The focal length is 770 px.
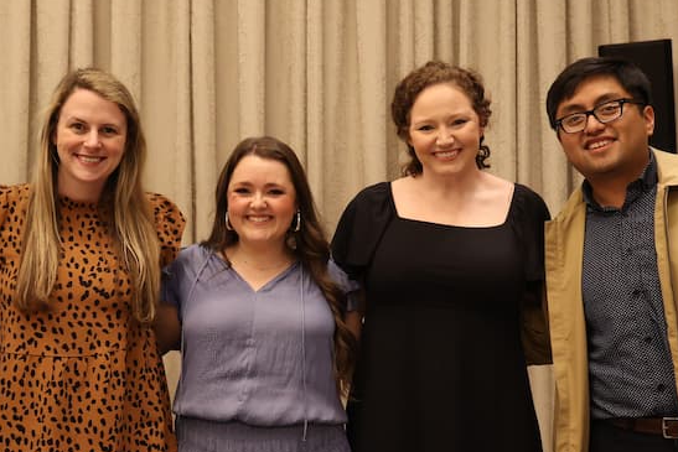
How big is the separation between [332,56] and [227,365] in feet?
8.30

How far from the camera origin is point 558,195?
4.02 m

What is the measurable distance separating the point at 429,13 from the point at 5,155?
2.23 m

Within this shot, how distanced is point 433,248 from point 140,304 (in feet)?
2.27

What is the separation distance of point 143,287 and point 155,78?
2325 mm

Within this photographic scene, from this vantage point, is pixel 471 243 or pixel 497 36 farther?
pixel 497 36

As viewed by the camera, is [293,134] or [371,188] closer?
[371,188]

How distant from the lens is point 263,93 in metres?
3.88

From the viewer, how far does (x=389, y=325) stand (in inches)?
71.3

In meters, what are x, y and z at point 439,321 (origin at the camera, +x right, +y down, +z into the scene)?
(0.23, 0.22, 1.78)

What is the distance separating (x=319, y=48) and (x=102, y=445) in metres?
2.66

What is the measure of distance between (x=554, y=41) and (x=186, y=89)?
6.20 feet

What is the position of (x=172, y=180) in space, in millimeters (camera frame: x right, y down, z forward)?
(-837, -230, 3844)

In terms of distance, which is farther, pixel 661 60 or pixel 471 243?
pixel 661 60

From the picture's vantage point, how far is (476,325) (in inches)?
70.1

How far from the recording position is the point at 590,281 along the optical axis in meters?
1.80

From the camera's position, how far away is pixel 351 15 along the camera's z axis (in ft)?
13.1

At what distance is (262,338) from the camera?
1.74 metres

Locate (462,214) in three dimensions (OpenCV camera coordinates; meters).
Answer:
(0.30, -0.03, 1.88)

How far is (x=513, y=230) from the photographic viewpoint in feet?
6.11

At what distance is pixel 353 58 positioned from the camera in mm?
4011
